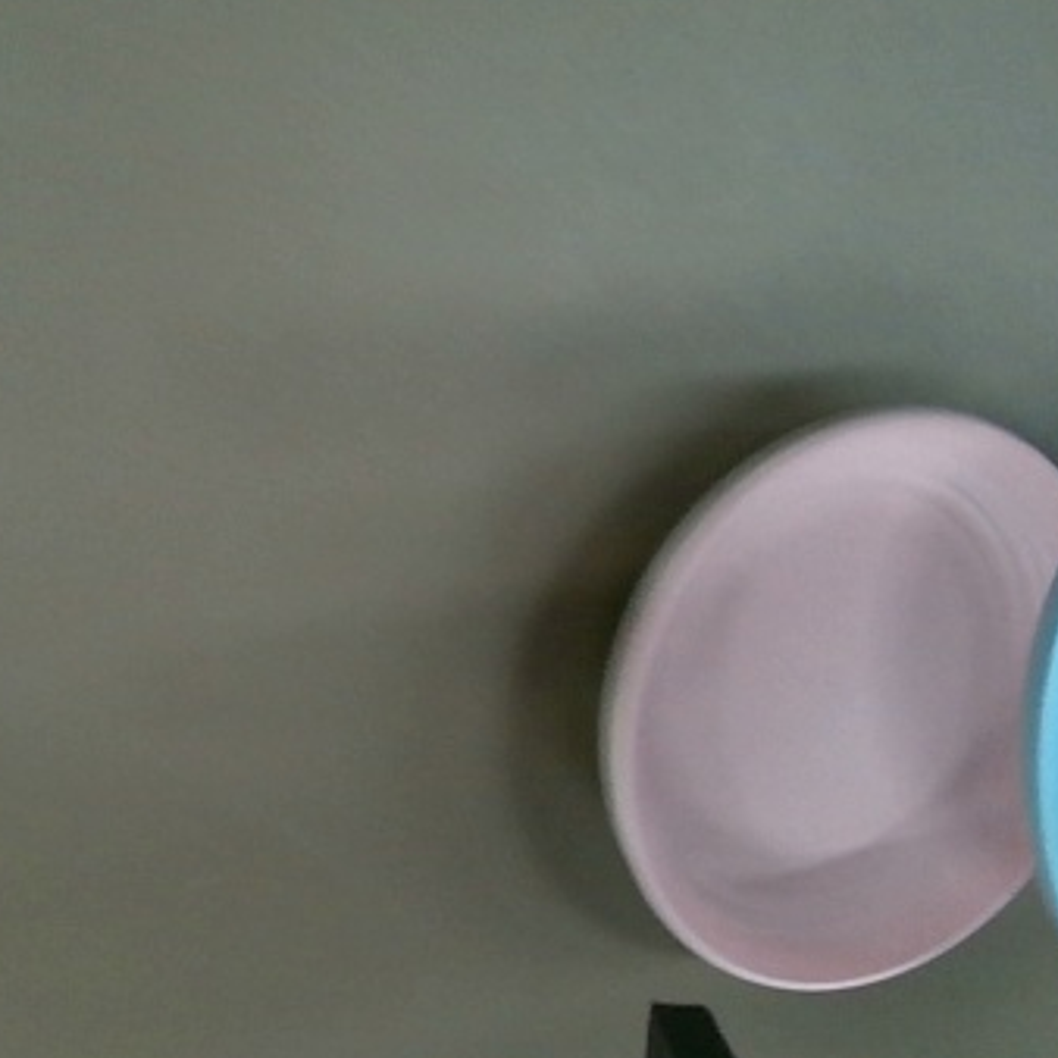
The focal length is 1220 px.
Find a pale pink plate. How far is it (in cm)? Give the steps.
Position in the image: (815, 683)
Edge pixels: (788, 988), (873, 415)
Apparent span = √((873 − 788)² + (988 − 415)²) = 579 px
Actual span ≈ 18.9 cm
Depth = focal length × actual span ÷ apparent span = 1220 × 18.9 ÷ 579 = 39.8 cm
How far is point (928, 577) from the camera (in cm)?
40.7
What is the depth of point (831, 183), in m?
0.383
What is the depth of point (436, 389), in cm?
36.7
